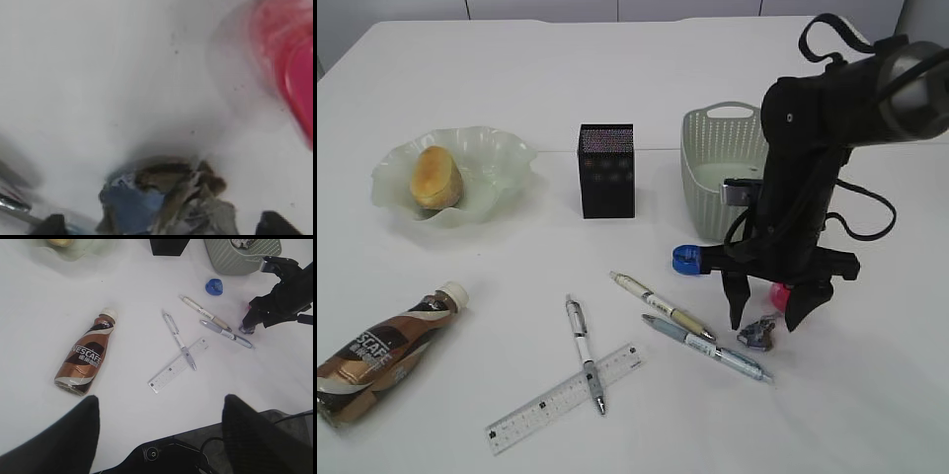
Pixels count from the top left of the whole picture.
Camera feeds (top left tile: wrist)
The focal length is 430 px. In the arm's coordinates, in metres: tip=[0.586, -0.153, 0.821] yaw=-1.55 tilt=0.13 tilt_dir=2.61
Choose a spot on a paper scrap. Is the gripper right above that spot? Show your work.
Paper scrap: pixel (170, 217)
Spot straight below the gripper: (159, 224)
Offset right in the image ≈ 0.003 m
Offset up in the image ≈ 0.003 m
Image right, in the arm's axes = (cos(yaw), sin(yaw)) = (cos(-1.55), sin(-1.55)) = (0.021, -1.000)
Image up, in the arm's axes = (-sin(yaw), cos(yaw)) = (1.000, 0.021)
Move = offset right × image right + offset up × image up = 0.003 × (0.021, -1.000) + 0.003 × (1.000, 0.021) = (0.003, -0.003) m
Goal = tip + move = (0.586, -0.153) + (0.003, -0.003) = (0.589, -0.156) m
Length of the move = √(0.003² + (-0.003)²) = 0.004 m
Lined up (within 0.02 m)? 0.004 < 0.02, so yes
